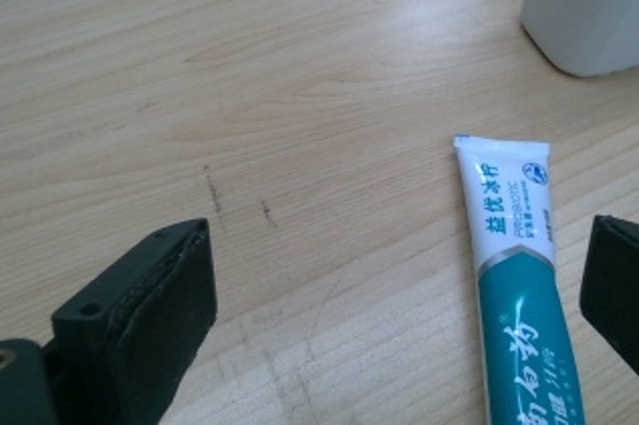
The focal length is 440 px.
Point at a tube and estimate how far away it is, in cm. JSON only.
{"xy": [535, 411], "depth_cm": 14.1}
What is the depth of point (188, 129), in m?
0.232
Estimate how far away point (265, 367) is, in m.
0.172
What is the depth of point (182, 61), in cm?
25.8
